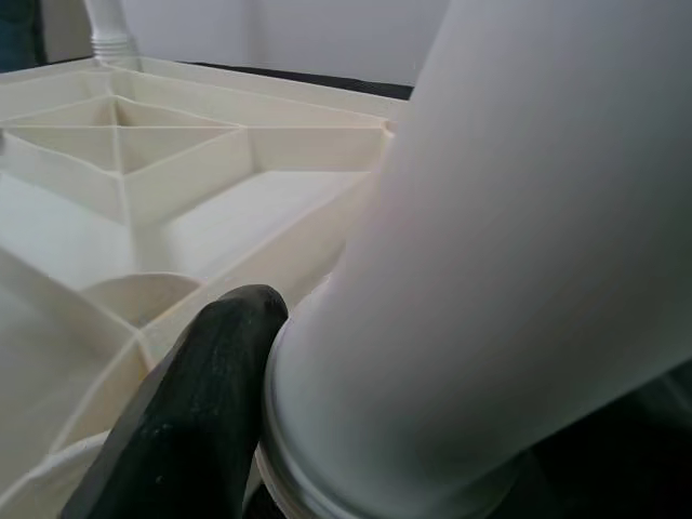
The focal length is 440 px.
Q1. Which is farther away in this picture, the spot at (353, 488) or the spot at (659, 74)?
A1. spot at (353, 488)

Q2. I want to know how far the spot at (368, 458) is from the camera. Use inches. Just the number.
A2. 2.4

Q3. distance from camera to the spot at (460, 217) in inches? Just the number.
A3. 2.2

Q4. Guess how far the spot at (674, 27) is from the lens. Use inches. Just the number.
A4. 1.4

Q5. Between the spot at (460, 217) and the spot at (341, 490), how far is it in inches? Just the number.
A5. 1.6

